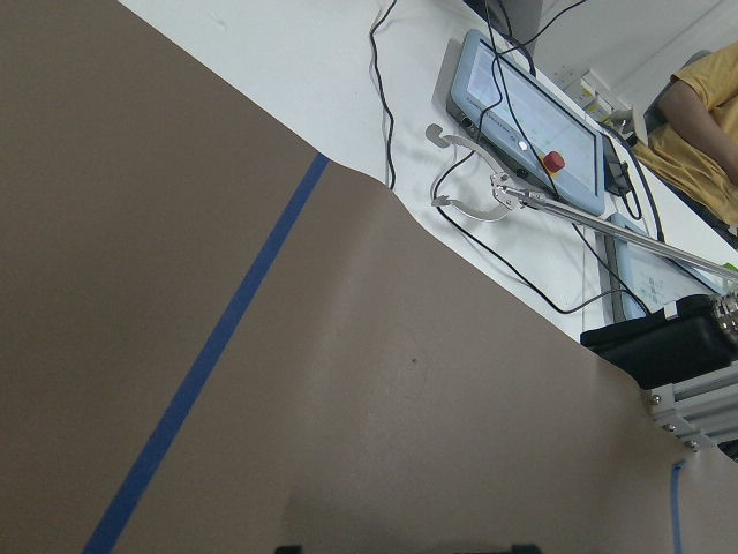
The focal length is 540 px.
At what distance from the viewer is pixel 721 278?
944mm

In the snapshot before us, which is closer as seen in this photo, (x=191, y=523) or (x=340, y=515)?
(x=191, y=523)

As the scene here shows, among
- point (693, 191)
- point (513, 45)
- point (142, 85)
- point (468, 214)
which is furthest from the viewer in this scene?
point (693, 191)

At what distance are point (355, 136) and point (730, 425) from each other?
18.06 inches

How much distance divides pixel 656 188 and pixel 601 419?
0.755 metres

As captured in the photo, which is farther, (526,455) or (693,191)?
(693,191)

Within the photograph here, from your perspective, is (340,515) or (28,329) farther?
(340,515)

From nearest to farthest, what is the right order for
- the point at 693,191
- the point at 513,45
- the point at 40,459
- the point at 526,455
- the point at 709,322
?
the point at 40,459 < the point at 526,455 < the point at 709,322 < the point at 513,45 < the point at 693,191

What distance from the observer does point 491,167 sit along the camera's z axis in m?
0.667

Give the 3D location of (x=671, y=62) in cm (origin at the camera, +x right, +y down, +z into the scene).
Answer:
(117.8, -84.7, 208.2)

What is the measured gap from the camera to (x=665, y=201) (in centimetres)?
103.5

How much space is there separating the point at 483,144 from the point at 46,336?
61.4 centimetres

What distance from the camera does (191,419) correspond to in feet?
0.869

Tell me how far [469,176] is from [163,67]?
43.6 centimetres

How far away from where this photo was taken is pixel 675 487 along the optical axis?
18.07 inches

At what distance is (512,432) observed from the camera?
0.384 metres

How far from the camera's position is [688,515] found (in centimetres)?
45.3

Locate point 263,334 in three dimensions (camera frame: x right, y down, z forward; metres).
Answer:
(-0.061, 0.031, 0.308)

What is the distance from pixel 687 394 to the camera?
0.466 meters

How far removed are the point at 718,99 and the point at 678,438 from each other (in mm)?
1537

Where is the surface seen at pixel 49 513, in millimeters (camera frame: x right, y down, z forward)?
(-130, 95, 217)

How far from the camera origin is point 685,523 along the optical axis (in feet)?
1.465

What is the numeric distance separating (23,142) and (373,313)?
222 mm
